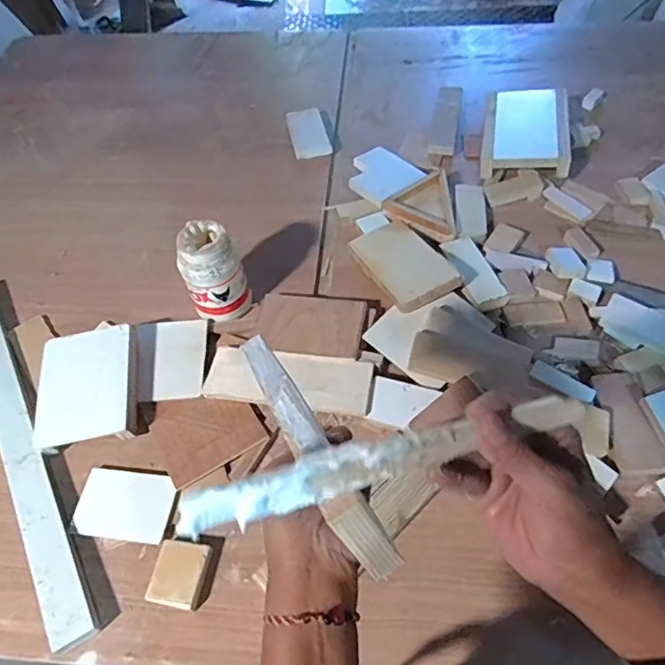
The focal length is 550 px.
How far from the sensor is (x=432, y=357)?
674 mm

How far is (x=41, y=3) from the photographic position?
7.665 ft

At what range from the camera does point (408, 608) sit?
547mm

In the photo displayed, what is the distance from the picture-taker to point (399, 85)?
1.089 metres

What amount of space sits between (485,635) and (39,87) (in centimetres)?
131.2

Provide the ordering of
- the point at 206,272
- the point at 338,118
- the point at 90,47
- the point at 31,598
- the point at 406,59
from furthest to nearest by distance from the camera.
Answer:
the point at 90,47
the point at 406,59
the point at 338,118
the point at 206,272
the point at 31,598

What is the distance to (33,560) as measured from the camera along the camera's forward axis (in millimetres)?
583

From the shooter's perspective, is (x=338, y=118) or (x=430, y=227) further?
(x=338, y=118)

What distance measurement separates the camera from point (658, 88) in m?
1.017

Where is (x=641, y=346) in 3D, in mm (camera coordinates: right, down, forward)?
(384, 17, 685)

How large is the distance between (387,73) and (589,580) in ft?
3.513

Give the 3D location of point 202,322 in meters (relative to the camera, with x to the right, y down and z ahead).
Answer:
(-0.175, -0.013, 0.743)

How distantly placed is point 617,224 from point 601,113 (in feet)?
0.984

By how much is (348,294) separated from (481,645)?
45.5cm

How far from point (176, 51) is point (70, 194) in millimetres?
509

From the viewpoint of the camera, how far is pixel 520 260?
0.785 meters

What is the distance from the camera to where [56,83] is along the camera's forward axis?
47.47 inches

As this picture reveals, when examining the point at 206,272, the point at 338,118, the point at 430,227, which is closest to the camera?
the point at 206,272

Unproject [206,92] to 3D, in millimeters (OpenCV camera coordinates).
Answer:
(-258, -491, 1129)

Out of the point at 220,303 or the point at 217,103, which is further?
the point at 217,103

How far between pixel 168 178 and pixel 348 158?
314 mm

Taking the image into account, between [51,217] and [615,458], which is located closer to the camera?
[615,458]

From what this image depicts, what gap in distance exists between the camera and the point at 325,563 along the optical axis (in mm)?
307
